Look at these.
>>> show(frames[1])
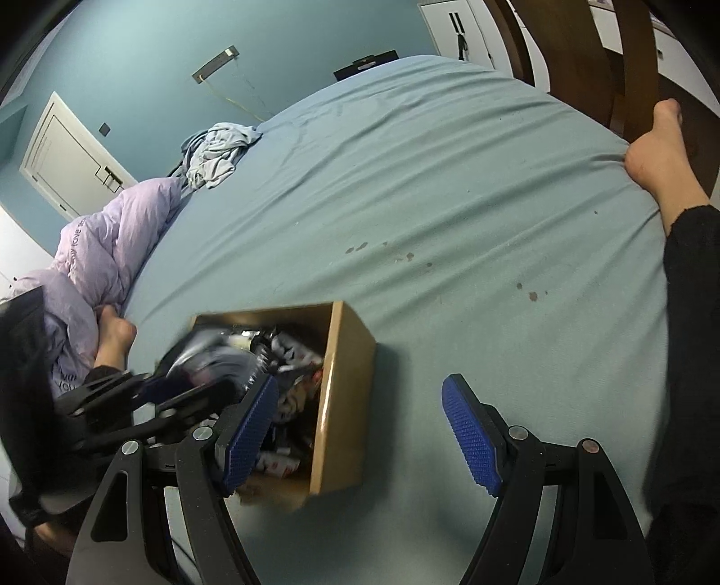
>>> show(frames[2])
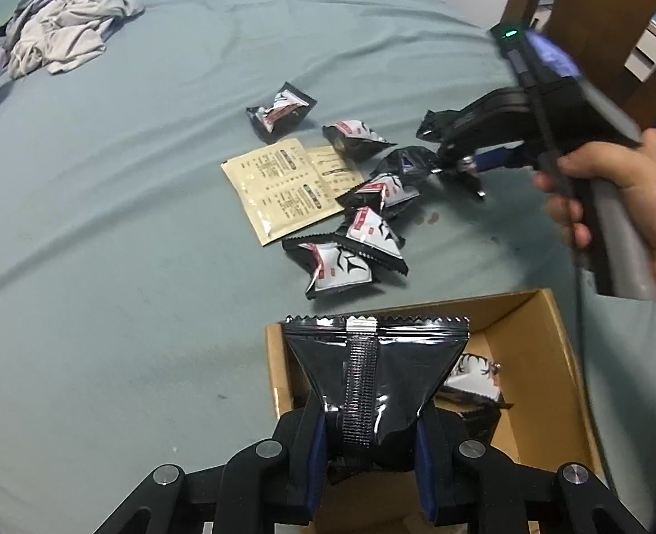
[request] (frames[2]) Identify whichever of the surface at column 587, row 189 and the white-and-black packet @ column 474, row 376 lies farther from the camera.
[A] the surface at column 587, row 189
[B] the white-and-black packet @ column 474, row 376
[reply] [B] the white-and-black packet @ column 474, row 376
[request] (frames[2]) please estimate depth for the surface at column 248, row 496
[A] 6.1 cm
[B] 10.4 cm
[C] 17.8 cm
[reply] [A] 6.1 cm
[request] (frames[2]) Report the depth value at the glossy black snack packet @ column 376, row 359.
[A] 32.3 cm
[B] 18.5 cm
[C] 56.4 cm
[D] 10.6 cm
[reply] [D] 10.6 cm
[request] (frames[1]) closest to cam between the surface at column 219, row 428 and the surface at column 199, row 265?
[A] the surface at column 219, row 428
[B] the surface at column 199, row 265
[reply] [A] the surface at column 219, row 428
